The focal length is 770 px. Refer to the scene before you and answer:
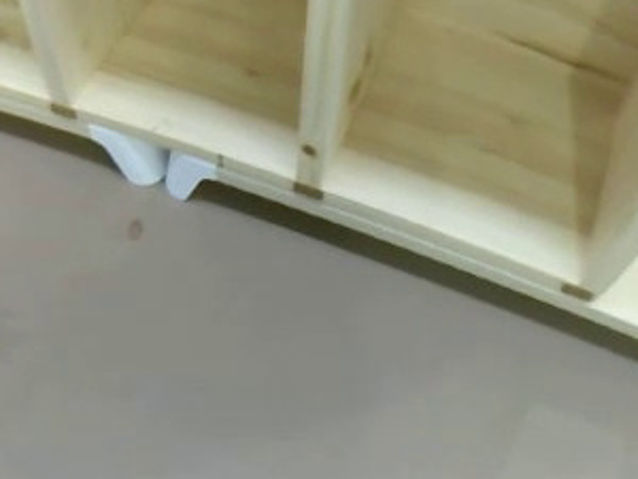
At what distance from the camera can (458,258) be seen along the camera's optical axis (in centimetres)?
50.6

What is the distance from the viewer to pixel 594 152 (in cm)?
53.7

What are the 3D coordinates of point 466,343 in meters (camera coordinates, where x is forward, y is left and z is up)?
(0.532, -0.104, -0.072)

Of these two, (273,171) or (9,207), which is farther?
(9,207)

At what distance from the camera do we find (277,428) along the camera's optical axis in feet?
1.612

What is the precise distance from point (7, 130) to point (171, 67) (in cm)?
16.1

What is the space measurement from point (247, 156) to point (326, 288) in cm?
11.0

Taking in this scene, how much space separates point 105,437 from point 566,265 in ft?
1.059

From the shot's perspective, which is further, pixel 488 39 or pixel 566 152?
pixel 488 39

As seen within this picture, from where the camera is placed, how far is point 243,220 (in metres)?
0.569

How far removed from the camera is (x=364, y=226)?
51.9cm

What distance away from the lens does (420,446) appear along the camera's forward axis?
49.2 cm

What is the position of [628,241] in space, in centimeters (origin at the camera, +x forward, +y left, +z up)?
(42.6, -17.9, 0.2)

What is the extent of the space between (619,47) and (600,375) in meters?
0.243

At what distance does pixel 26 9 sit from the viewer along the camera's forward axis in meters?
0.444

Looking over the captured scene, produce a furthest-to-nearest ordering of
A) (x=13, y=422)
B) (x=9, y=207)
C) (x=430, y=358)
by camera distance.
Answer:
(x=9, y=207), (x=430, y=358), (x=13, y=422)

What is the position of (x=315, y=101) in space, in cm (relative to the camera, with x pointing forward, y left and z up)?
(43.6, 0.2, 7.9)

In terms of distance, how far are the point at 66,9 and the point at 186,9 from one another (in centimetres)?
12.5

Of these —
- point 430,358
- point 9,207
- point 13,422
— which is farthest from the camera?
point 9,207

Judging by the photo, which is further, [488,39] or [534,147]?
[488,39]

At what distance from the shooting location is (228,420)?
1.615 feet

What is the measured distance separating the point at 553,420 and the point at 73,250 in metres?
0.365

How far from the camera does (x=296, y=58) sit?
557 millimetres
